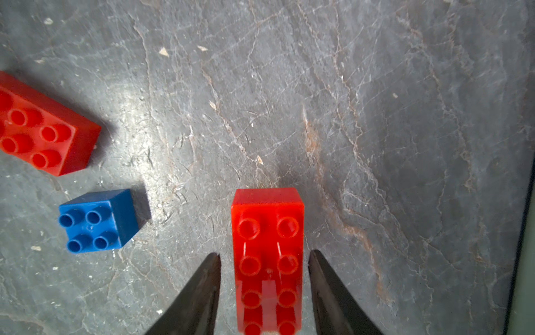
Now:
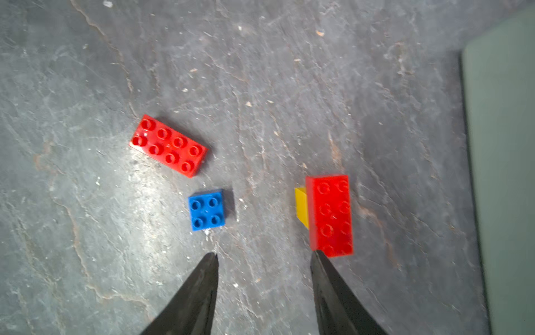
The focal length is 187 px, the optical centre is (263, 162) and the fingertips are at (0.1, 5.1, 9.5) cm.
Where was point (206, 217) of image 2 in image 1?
[91, 235]
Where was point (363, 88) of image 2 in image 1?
[373, 28]
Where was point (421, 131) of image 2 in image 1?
[464, 112]
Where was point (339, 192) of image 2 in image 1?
[277, 235]
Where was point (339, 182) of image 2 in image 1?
[281, 218]
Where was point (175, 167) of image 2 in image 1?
[24, 159]
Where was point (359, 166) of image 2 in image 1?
[349, 164]
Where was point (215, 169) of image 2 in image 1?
[115, 158]
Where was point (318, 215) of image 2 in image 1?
[237, 263]
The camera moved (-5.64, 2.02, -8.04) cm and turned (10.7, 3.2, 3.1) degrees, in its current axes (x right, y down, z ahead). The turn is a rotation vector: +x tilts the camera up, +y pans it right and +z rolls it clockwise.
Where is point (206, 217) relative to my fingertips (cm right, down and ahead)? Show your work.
Same point in image 1: (91, 235)
Lens distortion: small
Without the rotation = (91, 235) rotated by (-10.7, -3.2, -3.1) degrees = (56, 297)
Shift in x = 56 - 206 = -150 px
Pixels from centre = 56 - 263 = -207 px
Depth = (focal length * move right - pixels from centre * move ahead) / shift = (187 * (-5.64) - (-207) * (-8.04)) / (-150) = (-1054.68 - 1664.28) / (-150) = -2718.96 / (-150) = 18.1 cm
Right of the camera ≈ -5.5 cm
Down from the camera ≈ 4.9 cm
Offset = (right, down, depth) - fingertips = (-5.5, 4.9, 18.1) - (0.1, 5.1, 9.5) = (-5.6, -0.2, 8.6) cm
If I closed now, would that point be between the fingertips? no
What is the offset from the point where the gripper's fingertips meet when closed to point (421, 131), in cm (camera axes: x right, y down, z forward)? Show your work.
Same point in image 1: (464, 112)
Lens distortion: small
Without the rotation = (464, 112) rotated by (-10.7, -3.2, -3.1) degrees = (435, 140)
Shift in x = 435 - 421 = 14 px
Pixels from centre = 435 - 263 = 172 px
Depth = (focal length * move right - pixels from centre * move ahead) / shift = (187 * (-5.64) - 172 * (-8.04)) / 14 = (-1054.68 - (-1382.88)) / 14 = 328.2 / 14 = 23.4 cm
Right of the camera ≈ 19.8 cm
Down from the camera ≈ -3.6 cm
Offset = (right, down, depth) - fingertips = (19.8, -3.6, 23.4) - (0.1, 5.1, 9.5) = (19.7, -8.7, 13.9) cm
If I closed now, would that point be between the fingertips? no
